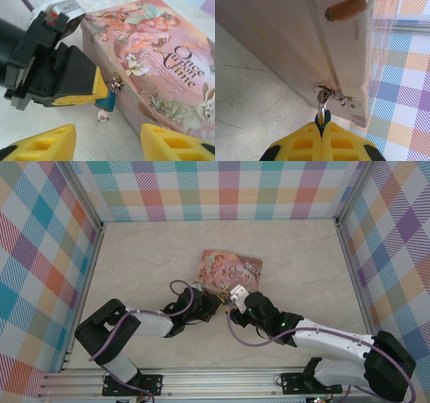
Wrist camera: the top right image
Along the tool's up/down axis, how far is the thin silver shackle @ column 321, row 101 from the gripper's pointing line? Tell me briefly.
That's 2 centimetres up, gripper frame.
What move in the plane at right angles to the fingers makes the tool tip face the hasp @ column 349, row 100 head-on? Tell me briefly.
2 centimetres to the right and 1 centimetre up.
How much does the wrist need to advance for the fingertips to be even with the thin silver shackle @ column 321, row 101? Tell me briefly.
Something like 1 centimetre.
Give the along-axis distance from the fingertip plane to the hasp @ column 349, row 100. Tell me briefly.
The hasp @ column 349, row 100 is 2 centimetres ahead.
